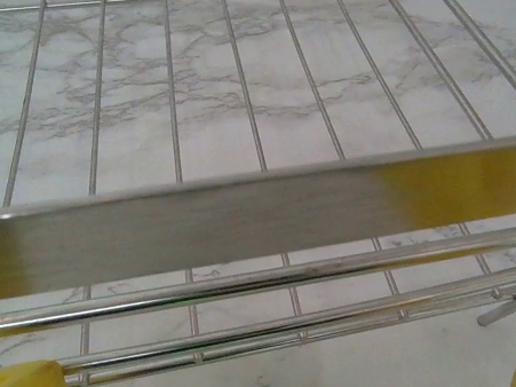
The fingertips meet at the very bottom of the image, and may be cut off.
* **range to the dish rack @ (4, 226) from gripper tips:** 2.5 inches.
